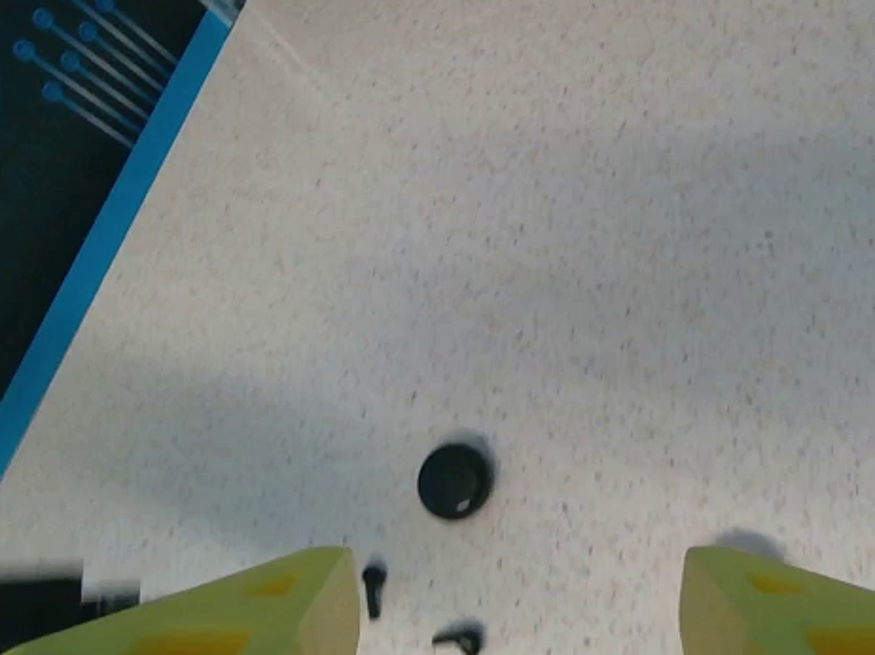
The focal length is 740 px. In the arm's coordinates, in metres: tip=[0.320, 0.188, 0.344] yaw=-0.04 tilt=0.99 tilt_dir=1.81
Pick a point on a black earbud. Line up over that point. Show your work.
Black earbud: pixel (464, 640)
Going straight down, the gripper lands at: (779, 653)
Gap right in the image ≈ -0.173 m
Gap up in the image ≈ 0.010 m
Image right, in the arm's axes = (cos(yaw), sin(yaw)) = (cos(-0.04), sin(-0.04)) = (0.999, -0.040)
Image up, in the arm's axes = (-sin(yaw), cos(yaw)) = (0.040, 0.999)
Move = gap right * image right + gap up * image up = -0.173 * (0.999, -0.040) + 0.010 * (0.040, 0.999) = (-0.172, 0.017) m
Goal = tip + move = (0.320, 0.188) + (-0.172, 0.017) = (0.148, 0.205) m
Distance to move = sqrt((-0.172)^2 + 0.017^2) = 0.173 m
Already lined up (within 0.02 m)? 0.173 >= 0.02, so no
